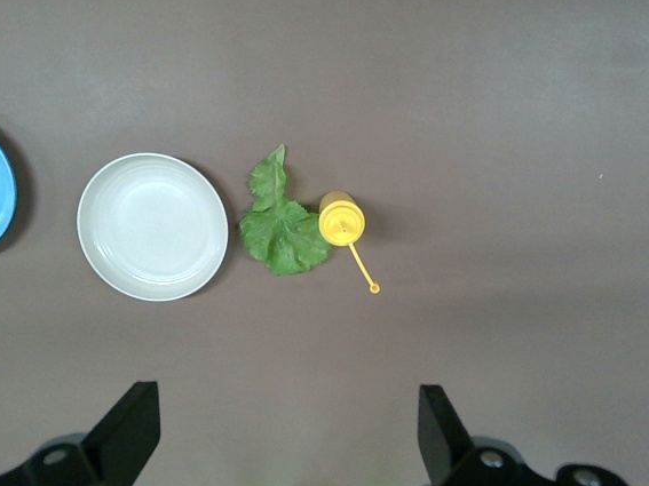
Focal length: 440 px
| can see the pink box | 0 |
